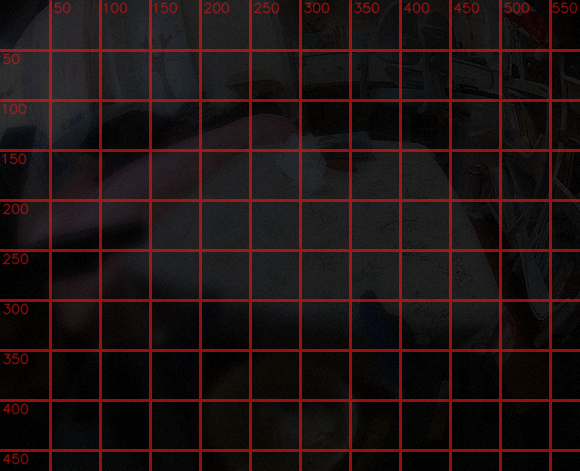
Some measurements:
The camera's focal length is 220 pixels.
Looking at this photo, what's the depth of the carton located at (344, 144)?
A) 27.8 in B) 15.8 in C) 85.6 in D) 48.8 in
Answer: B
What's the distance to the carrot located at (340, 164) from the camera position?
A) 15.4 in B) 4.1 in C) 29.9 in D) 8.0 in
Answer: A
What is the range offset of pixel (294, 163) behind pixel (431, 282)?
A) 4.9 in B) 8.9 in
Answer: B
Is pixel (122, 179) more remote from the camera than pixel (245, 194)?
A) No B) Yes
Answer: B
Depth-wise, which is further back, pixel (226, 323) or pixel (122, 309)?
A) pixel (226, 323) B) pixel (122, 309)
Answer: B
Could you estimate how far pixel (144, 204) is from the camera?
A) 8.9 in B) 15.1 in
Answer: B
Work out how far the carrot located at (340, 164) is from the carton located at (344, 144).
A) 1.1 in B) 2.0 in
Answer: B
